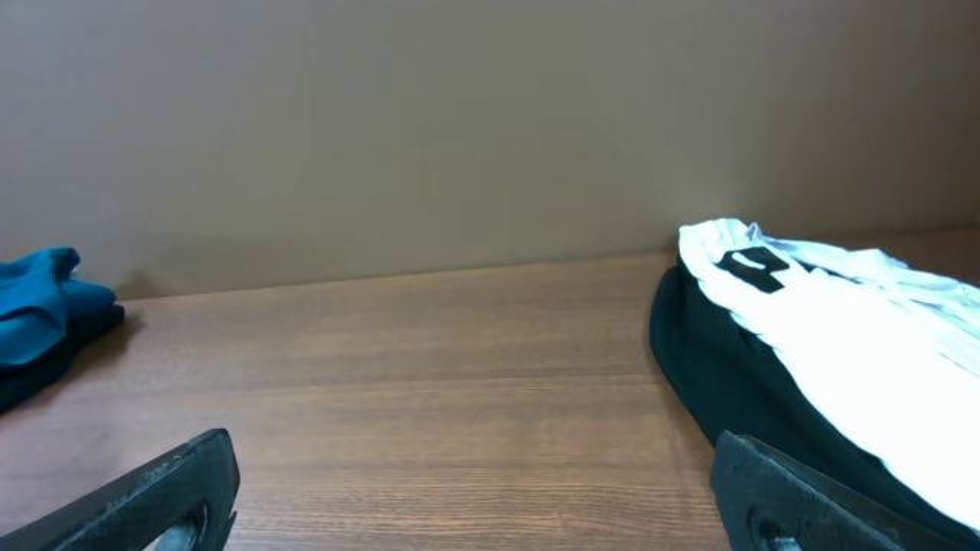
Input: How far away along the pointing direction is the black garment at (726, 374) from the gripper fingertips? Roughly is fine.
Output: Roughly 24 cm.
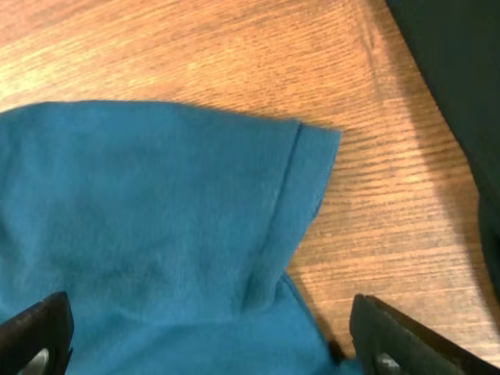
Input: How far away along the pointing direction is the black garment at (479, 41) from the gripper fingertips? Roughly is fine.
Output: Roughly 8 cm.
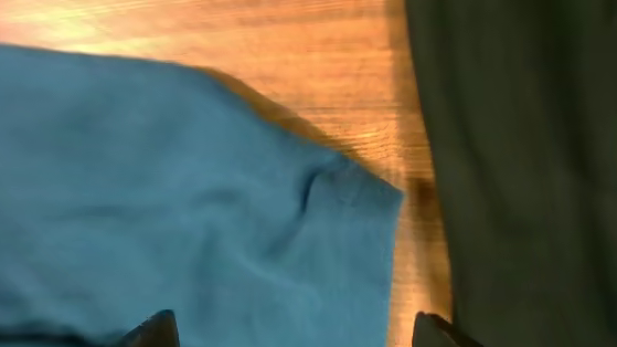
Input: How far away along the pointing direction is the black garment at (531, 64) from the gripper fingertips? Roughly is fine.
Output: Roughly 7 cm.
